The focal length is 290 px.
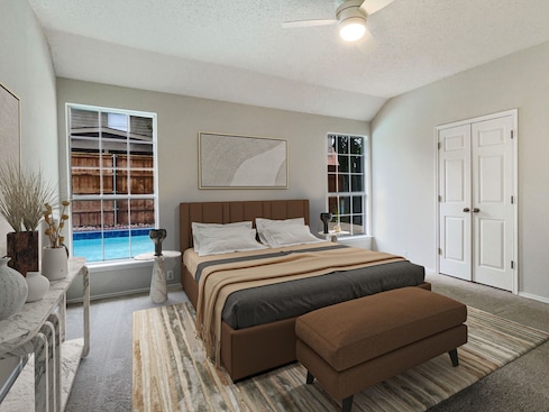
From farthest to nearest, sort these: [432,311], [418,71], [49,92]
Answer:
[418,71] → [49,92] → [432,311]

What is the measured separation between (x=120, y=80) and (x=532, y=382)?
16.1 feet

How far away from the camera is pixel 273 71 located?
3864mm

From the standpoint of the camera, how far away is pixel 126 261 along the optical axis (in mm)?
3874

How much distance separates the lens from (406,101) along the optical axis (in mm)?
4664

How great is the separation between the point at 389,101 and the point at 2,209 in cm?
521

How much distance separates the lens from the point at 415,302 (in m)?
2.03

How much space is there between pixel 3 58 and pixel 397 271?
3.35 m

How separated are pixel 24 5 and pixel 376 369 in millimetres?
3637

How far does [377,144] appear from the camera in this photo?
5.29 meters

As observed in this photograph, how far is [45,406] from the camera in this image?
1.26 meters

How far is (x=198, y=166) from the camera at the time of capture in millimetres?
4166

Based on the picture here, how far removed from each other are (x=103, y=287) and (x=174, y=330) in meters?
1.45

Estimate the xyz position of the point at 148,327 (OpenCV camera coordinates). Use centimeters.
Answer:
(-118, 115, 290)

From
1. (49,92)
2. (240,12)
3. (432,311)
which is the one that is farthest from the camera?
(49,92)

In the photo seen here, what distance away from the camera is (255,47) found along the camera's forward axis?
3.21m

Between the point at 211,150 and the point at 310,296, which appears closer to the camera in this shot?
the point at 310,296

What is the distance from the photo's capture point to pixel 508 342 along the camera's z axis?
2.36 m

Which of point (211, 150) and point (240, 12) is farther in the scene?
point (211, 150)

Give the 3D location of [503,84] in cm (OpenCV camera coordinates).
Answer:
(286, -151, 337)

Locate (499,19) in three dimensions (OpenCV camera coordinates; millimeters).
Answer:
(2157, -1788, 2582)

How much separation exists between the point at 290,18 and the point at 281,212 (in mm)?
2681

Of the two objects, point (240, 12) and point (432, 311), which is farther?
point (240, 12)
